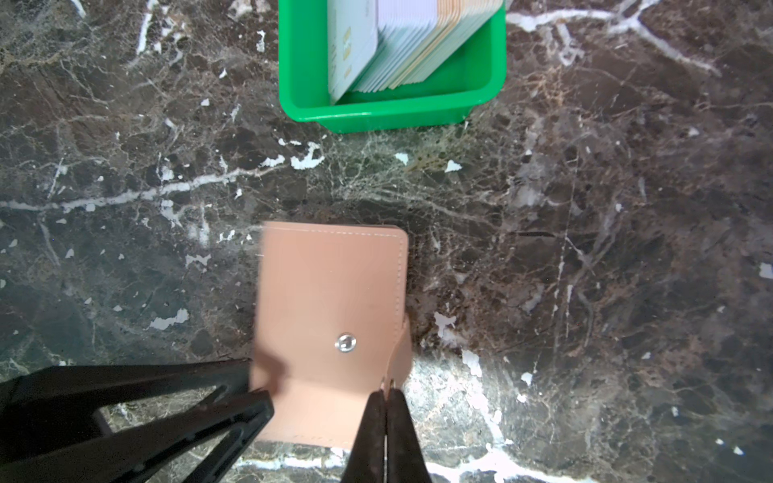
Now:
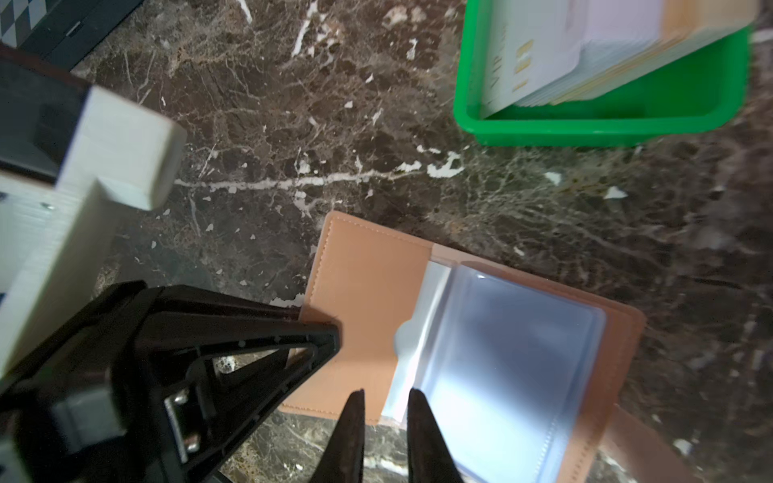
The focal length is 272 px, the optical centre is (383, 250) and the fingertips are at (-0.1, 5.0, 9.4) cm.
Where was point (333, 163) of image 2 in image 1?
[197, 165]
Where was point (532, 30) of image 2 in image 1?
[349, 17]
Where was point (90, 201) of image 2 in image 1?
out of view
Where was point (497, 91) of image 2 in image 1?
[336, 79]
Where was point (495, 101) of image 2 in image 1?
[336, 88]
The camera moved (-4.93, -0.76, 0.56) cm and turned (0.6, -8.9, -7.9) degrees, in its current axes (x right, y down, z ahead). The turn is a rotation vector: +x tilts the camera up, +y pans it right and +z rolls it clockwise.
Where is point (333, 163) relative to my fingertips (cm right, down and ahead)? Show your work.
Match in image 1: (197, 165)
Lens distortion: small
Without the rotation = (197, 165) rotated by (-0.6, 8.9, 7.9) degrees = (265, 155)
Parallax in x = 265 − 333 = -68 px
Pixels from centre = 265 − 383 = -118 px
Depth = (focal length × move right − pixels from centre × move ahead) ÷ parallax = (272 × (-4.93) − (-118) × 0.56) ÷ (-68) = (-1340.96 − (-66.08)) ÷ (-68) = -1274.88 ÷ (-68) = 18.7 cm
Right of the camera ≈ -3.5 cm
Down from the camera ≈ -5.7 cm
Offset = (right, down, depth) − fingertips = (-3.5, -5.7, 18.7) − (-0.1, 5.0, 9.4) = (-3.4, -10.7, 9.3) cm
Would closing now pinch that exact spot? no
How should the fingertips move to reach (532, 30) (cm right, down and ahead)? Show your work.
Match in image 1: (349, 17)
Lens distortion: small
Without the rotation = (349, 17) rotated by (-0.6, 8.9, 7.9) degrees = (423, 22)
Parallax in x = 423 − 532 = -109 px
Pixels from centre = 423 − 383 = 40 px
Depth = (focal length × move right − pixels from centre × move ahead) ÷ parallax = (272 × (-4.93) − 40 × 0.56) ÷ (-109) = (-1340.96 − 22.4) ÷ (-109) = -1363.36 ÷ (-109) = 12.5 cm
Right of the camera ≈ 6.9 cm
Down from the camera ≈ -9.5 cm
Offset = (right, down, depth) − fingertips = (6.9, -9.5, 12.5) − (-0.1, 5.0, 9.4) = (7.0, -14.5, 3.1) cm
Would closing now pinch that exact spot? no
